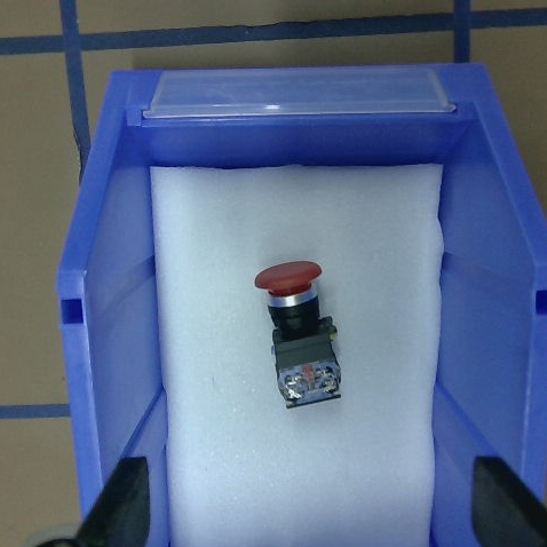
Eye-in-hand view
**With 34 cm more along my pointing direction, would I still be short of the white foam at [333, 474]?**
no

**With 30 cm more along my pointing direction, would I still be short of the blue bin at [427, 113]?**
no

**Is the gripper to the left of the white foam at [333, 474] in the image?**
yes

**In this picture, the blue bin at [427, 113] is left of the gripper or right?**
That's right.

